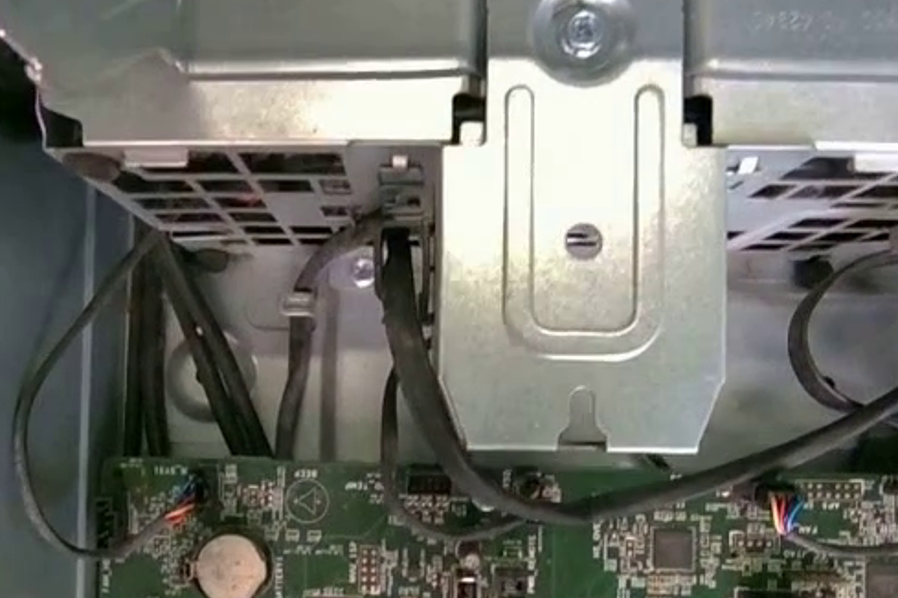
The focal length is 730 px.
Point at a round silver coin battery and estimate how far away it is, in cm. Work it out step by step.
Pixel: (232, 573)
Edge pixels: (205, 544), (255, 594)
Apparent size = √((255 - 205)² + (594 - 544)²) = 71 px
Physical size ≈ 1.9 cm
Depth = focal length · physical size / apparent size = 730 · 1.9 / 71 = 19.5 cm
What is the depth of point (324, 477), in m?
0.209
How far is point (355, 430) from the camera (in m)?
0.223
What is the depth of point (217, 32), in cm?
12.8
